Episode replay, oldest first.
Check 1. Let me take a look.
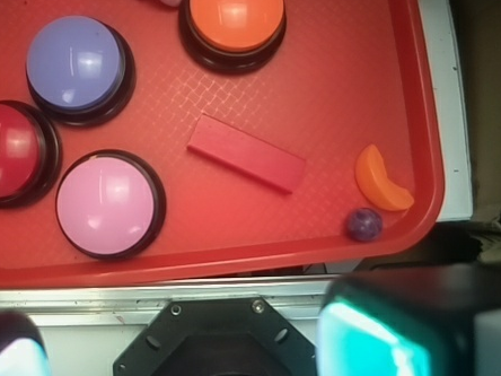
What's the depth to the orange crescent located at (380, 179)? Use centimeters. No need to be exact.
32 centimetres
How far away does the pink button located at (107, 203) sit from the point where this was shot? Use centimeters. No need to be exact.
26 centimetres
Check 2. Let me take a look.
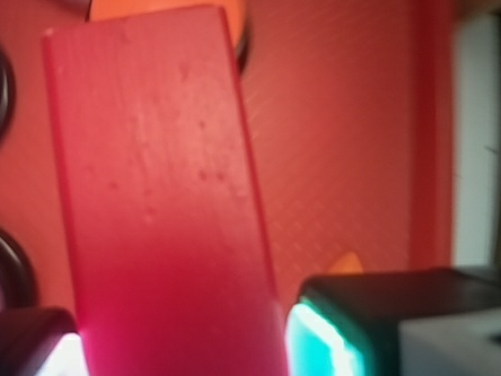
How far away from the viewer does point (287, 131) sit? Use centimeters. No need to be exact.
21 centimetres
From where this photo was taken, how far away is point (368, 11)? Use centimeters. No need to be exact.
22 centimetres
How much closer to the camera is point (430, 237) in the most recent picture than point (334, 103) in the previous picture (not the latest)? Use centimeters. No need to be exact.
11 centimetres
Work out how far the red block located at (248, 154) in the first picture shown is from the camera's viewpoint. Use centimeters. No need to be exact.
29 centimetres
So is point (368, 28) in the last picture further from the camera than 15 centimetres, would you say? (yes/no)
yes
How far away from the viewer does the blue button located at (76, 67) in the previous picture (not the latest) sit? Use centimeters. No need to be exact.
26 centimetres
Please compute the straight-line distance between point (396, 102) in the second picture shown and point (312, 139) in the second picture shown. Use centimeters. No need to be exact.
5 centimetres
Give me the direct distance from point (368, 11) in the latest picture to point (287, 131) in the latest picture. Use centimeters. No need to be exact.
8 centimetres
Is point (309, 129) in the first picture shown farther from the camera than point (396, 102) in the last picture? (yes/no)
yes
